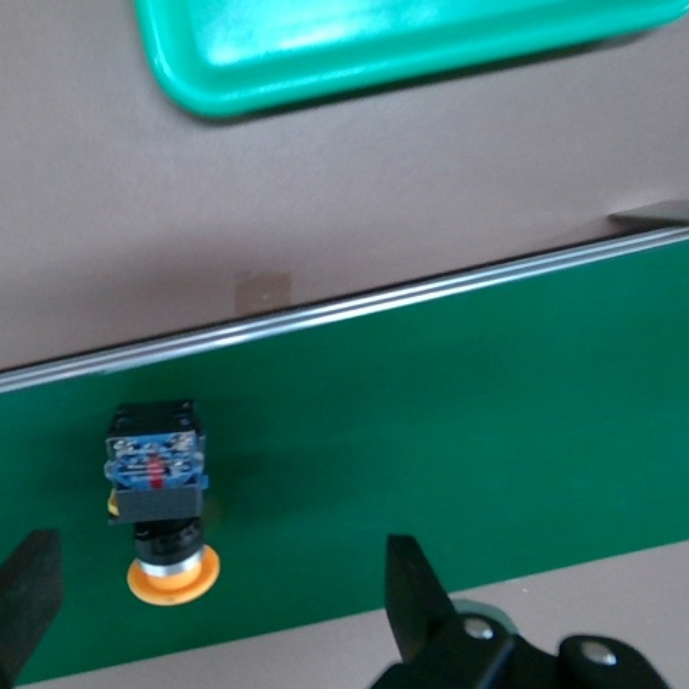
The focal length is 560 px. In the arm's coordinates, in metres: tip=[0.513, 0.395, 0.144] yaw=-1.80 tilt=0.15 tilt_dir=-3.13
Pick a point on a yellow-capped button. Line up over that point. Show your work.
Yellow-capped button: at (155, 494)
Spot straight below the gripper: (231, 439)
Gap right in the picture ≈ -0.025 m
Gap up in the picture ≈ 0.002 m
Picture right, in the arm's axes = (cos(yaw), sin(yaw)) = (cos(-1.80), sin(-1.80)) = (-0.227, -0.974)
Picture up, in the arm's axes = (-sin(yaw), cos(yaw)) = (0.974, -0.227)
Move = gap right × picture right + gap up × picture up = -0.025 × (-0.227, -0.974) + 0.002 × (0.974, -0.227) = (0.008, 0.024) m
New position = tip + move = (0.513, 0.395) + (0.008, 0.024) = (0.521, 0.419) m
Length of the move = √(0.008² + 0.024²) = 0.025 m
Already lined up (within 0.02 m)? 0.025 ≥ 0.02, so no
